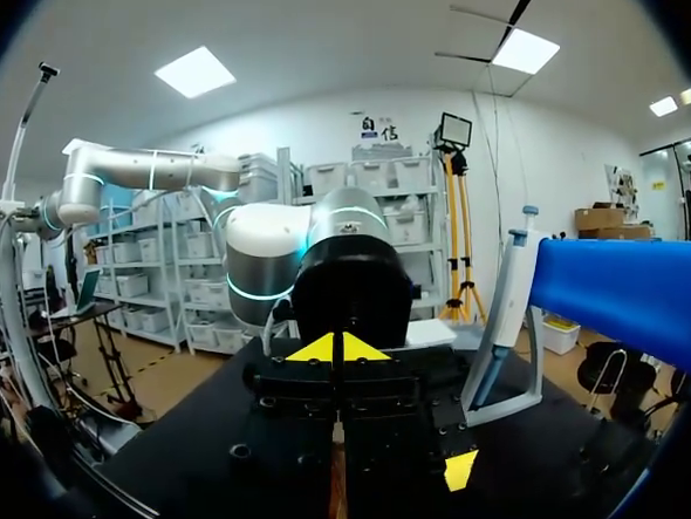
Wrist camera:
- Of the spot at column 271, row 186 and the pipette seen at column 505, row 307, which one is farther from the camera?
- The spot at column 271, row 186 is more distant.
- Not the pixel distance, the real one: how far is the pipette seen at column 505, row 307 from the spot at column 430, row 216 (meters)? No need to be exact.
- Estimated: 2.0 m.
- What's the distance to the spot at column 433, row 87 from the camera position (meters)? No need to be exact.
- It's 2.1 m away.
- Nearer to camera: the spot at column 251, row 206, or the spot at column 196, row 375?
- Looks like the spot at column 251, row 206.
- How far are the spot at column 271, row 186 and the spot at column 293, row 270 from each other (meters)? No need to be exact.
- About 1.9 m.
- Is the gap between the camera and the spot at column 293, row 270 smaller than 0.51 m? Write 1 for yes and 0 for no.
- 1
- what depth is the spot at column 430, row 216 at
[meters] No need to be exact.
- Roughly 2.1 m from the viewpoint.
